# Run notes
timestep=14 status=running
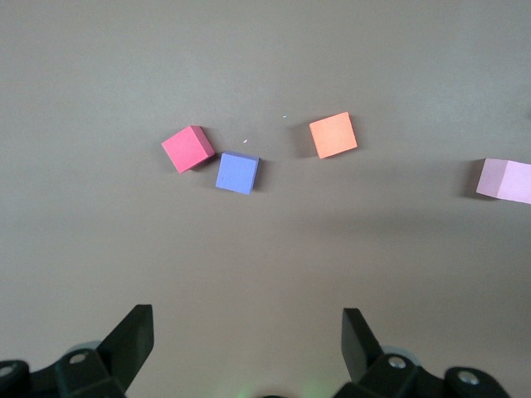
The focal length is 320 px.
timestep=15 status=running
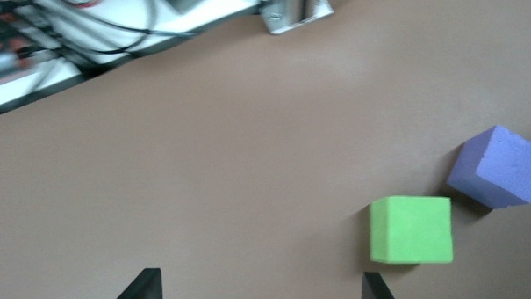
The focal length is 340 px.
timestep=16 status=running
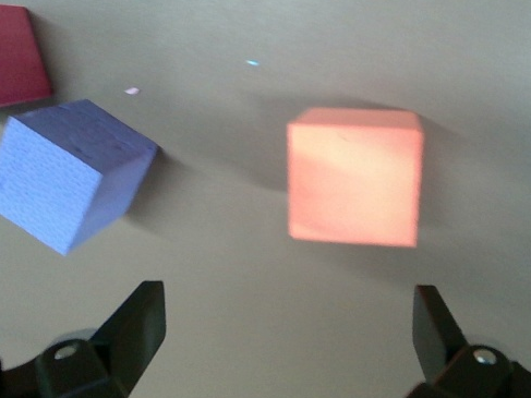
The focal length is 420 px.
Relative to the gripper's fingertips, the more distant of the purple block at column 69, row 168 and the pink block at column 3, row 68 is the pink block.
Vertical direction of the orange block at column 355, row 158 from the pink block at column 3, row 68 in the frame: down
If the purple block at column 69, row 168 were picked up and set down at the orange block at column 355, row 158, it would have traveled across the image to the right.
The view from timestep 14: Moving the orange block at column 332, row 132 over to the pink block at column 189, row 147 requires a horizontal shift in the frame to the left.
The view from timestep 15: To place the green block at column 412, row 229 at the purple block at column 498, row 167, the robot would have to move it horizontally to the right in the image.
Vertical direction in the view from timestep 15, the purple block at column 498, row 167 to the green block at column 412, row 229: down.
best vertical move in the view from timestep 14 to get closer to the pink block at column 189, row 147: up
